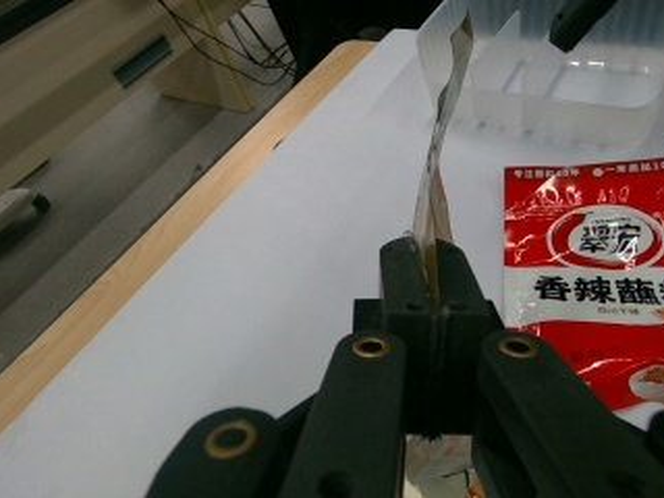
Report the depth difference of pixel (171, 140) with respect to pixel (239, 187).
Pixel (171, 140) is farther by 51.8 inches.
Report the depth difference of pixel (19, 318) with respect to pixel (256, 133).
Pixel (19, 318) is farther by 32.4 inches.
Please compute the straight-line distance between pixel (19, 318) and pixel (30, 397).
Approximately 47.2 inches.
